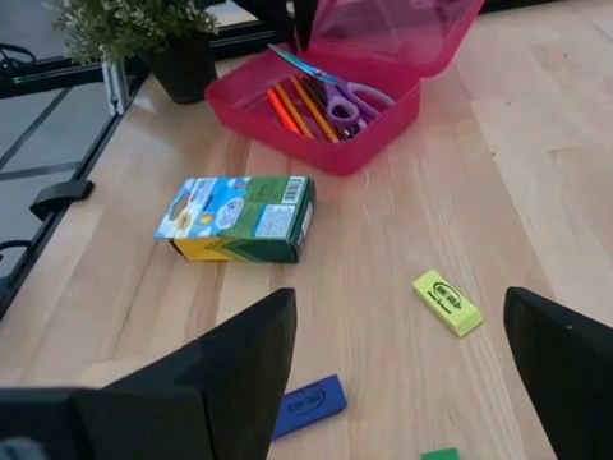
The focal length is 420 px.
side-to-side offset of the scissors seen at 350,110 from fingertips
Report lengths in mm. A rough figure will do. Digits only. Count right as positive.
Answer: -19
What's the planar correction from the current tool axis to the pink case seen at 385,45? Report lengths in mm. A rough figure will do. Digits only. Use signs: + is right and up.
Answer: (18, 87)
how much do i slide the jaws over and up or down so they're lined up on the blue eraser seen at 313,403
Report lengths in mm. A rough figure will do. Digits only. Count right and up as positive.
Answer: (-37, -123)
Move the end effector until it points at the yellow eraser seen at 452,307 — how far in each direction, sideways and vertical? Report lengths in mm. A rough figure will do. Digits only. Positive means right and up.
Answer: (50, -85)
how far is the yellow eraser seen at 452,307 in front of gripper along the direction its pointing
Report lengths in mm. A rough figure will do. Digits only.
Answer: 138
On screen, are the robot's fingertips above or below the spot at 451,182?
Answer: below
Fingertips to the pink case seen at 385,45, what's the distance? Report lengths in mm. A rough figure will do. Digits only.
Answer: 411
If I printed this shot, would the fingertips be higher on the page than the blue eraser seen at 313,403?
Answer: yes
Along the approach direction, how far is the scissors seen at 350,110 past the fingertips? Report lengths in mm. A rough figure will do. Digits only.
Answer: 337
